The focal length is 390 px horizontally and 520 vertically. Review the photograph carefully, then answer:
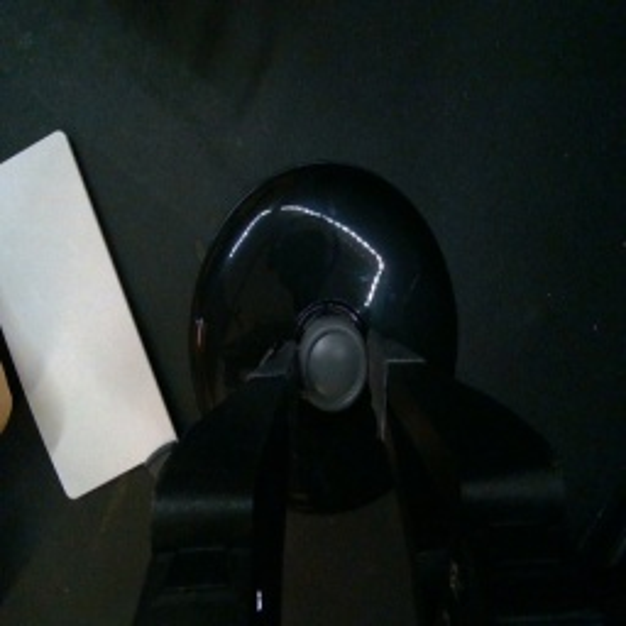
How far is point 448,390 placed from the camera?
97 mm

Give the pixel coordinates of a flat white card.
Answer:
(86,306)

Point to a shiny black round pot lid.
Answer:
(326, 301)

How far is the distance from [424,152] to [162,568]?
0.144 m

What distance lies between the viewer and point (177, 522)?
0.070 metres

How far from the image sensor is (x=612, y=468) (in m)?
0.182

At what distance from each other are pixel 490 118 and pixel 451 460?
0.128 m

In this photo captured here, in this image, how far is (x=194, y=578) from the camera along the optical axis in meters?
0.068

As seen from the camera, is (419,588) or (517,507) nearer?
(517,507)

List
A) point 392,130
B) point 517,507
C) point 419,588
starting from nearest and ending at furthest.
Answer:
point 517,507, point 419,588, point 392,130

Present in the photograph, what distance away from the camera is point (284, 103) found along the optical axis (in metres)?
0.154

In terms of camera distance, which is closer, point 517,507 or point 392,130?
point 517,507

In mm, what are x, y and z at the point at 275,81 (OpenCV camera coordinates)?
(-15, -70, 154)

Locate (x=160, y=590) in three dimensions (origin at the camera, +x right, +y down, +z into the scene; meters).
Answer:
(-0.027, 0.036, 0.067)

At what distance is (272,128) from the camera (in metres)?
0.155

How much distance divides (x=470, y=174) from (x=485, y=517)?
120mm

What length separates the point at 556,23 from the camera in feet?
0.523

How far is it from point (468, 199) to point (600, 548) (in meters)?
0.144

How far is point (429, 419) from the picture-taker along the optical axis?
0.282ft
